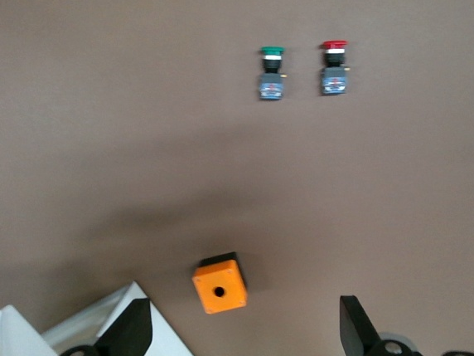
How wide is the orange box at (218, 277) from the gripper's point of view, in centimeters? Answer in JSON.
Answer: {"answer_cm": 8.2}
